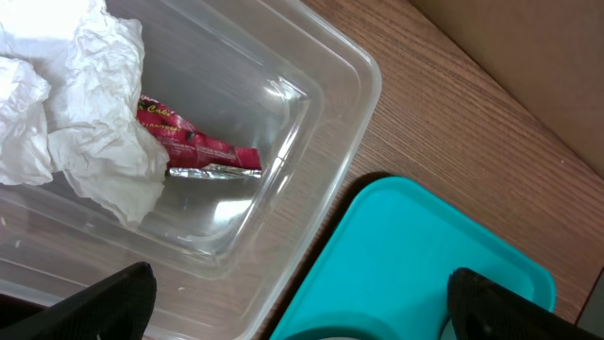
Which of left or right would make the claim 'the red sauce packet seen at <204, 159> isn't on the gripper's ___' a lie, judging by the camera view?
A) left
B) right

A) left

Would a sideways shift to the camera's left take the gripper toward or away from the red sauce packet seen at <204, 159>?
A) toward
B) away from

A) toward

